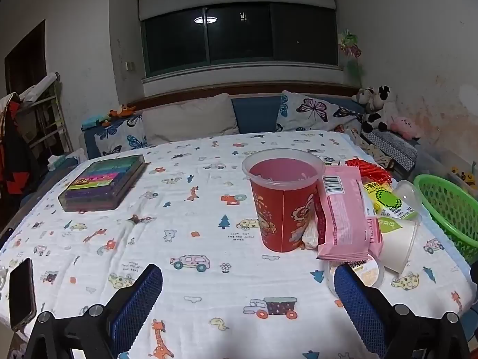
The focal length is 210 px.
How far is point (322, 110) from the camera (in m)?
1.224
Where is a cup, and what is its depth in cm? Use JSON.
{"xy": [282, 187], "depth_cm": 19.9}
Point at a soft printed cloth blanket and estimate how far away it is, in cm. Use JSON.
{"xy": [243, 319], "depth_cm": 20.0}
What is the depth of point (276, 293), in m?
0.223
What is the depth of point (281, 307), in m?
0.209
